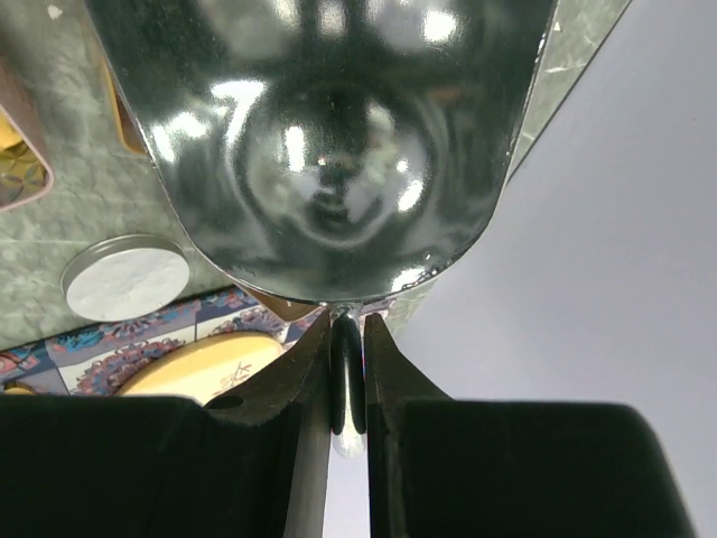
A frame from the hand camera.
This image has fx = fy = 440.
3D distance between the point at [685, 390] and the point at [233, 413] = 52.8 cm
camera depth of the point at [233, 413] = 6.5 cm
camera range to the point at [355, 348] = 12.0 cm
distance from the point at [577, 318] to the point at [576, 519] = 57.0 cm
